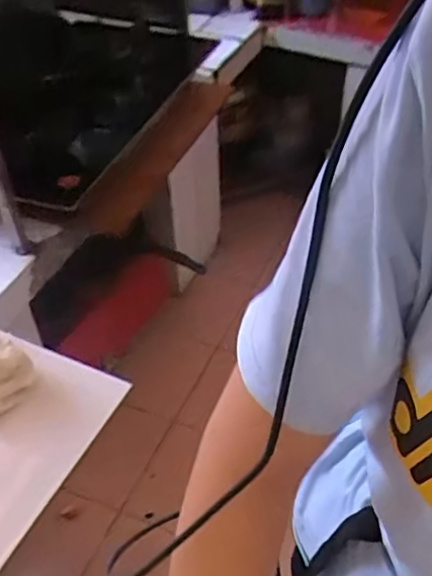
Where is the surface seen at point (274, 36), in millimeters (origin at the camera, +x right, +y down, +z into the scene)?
(155, -641, 1719)

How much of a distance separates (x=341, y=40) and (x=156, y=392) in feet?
3.587

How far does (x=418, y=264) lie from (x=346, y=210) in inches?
1.60

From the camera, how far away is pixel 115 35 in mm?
1466

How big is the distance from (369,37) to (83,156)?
2.812 ft

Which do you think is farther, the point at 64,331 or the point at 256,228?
the point at 256,228

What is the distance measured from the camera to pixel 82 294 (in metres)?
1.451

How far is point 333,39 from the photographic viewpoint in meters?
1.771

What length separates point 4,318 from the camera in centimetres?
111.4

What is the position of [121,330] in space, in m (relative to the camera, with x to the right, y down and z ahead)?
(-0.252, 0.118, 1.707)

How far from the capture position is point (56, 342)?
1477 mm

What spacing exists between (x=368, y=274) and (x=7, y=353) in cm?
62.9

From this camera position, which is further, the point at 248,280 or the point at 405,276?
the point at 248,280

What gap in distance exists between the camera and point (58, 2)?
1408 mm

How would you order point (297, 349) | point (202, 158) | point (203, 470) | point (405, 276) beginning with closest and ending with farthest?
point (405, 276)
point (297, 349)
point (203, 470)
point (202, 158)

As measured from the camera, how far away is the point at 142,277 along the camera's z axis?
1.643 m

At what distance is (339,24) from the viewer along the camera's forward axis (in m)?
1.757

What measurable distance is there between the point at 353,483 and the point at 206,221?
1425mm

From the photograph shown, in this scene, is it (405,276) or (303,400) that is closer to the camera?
(405,276)

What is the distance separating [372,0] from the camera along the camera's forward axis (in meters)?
1.750

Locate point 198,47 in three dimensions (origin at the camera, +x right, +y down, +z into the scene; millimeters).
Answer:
(-38, -567, 1592)

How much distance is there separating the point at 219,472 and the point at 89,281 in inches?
43.99

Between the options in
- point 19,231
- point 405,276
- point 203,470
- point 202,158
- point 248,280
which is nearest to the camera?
point 405,276
